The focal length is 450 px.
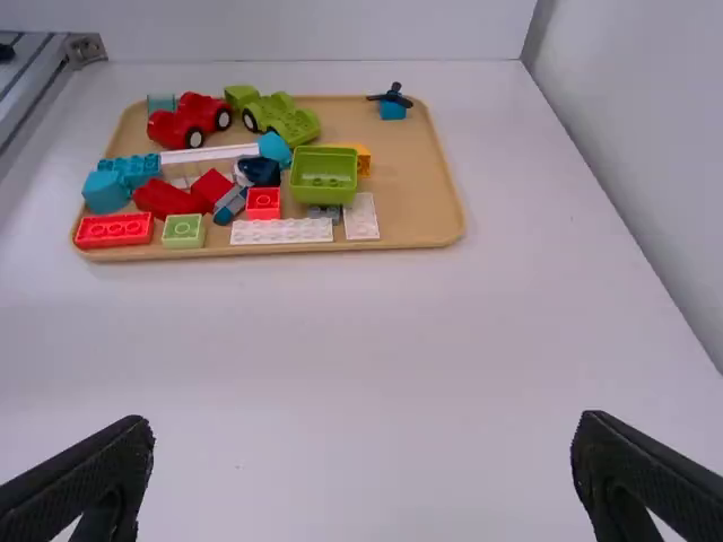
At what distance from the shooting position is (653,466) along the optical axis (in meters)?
0.069

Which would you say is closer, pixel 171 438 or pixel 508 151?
pixel 171 438

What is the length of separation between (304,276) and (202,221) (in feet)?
0.362

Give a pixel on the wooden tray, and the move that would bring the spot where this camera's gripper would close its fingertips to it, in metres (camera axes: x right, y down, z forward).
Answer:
[418, 209], offset (0.058, -0.105, 0.372)

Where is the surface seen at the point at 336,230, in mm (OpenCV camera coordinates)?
(-26, -44, 435)

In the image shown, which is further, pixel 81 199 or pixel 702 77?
pixel 81 199

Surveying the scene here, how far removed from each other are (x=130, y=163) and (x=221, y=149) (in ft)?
0.332

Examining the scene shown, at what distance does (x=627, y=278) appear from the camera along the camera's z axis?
16.74 inches

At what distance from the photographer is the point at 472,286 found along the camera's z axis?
0.410m

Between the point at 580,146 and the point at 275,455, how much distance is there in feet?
1.761

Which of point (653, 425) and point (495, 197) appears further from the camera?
point (495, 197)

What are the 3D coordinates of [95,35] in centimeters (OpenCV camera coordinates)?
(-37.6, -33.8, 61.6)

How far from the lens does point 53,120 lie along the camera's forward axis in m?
0.547

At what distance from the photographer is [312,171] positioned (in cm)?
45.9

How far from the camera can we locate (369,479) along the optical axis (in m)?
0.301

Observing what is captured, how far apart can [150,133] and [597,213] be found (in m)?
0.509

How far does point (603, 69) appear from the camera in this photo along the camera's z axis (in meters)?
0.532

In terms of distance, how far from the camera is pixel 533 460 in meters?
0.314
